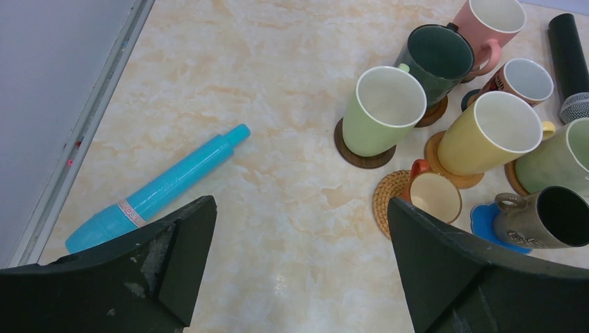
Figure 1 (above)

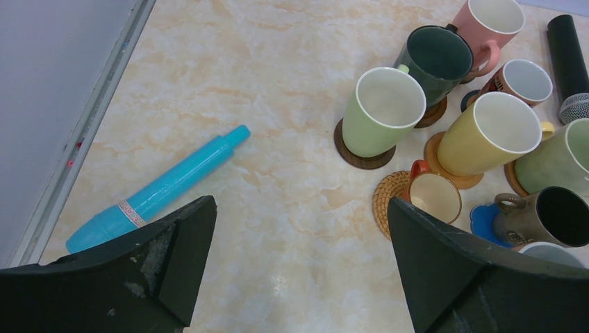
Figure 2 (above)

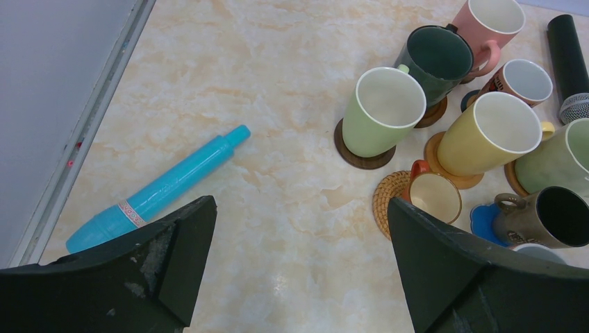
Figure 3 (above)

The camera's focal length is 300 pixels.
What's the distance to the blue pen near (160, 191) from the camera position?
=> Approximately 339mm.
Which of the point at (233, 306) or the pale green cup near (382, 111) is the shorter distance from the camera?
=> The point at (233, 306), by the look of it.
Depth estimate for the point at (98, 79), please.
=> Estimated at 459mm.
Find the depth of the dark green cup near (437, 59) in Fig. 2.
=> 420mm.
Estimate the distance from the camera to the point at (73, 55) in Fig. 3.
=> 407mm or so.
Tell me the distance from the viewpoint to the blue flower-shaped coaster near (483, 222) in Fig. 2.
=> Maybe 401mm.
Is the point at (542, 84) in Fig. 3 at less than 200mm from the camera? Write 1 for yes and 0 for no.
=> 0
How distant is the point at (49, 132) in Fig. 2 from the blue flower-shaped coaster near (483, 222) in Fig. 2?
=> It's about 589mm.
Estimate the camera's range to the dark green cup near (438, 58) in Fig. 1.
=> Approximately 420mm.
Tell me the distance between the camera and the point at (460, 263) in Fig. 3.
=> I'd estimate 81mm.
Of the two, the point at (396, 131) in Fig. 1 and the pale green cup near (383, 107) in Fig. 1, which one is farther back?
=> The pale green cup near (383, 107) in Fig. 1 is the more distant one.
